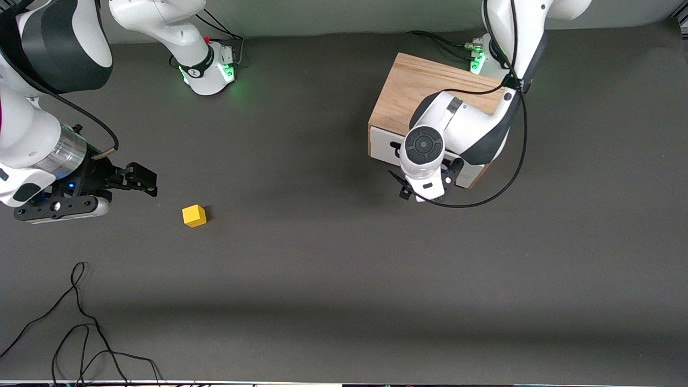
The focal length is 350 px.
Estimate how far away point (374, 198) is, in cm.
110.7
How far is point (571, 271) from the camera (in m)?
1.00
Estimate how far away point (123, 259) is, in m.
1.06
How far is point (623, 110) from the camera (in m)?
1.17
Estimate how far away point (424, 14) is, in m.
1.27
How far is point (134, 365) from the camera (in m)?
0.96
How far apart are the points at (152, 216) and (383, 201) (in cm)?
73.0
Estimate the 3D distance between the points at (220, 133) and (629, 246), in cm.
131.6
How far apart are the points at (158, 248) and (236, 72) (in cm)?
67.8
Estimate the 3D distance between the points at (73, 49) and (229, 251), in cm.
73.0
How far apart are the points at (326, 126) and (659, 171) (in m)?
1.06
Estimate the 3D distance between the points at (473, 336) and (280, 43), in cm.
119.2
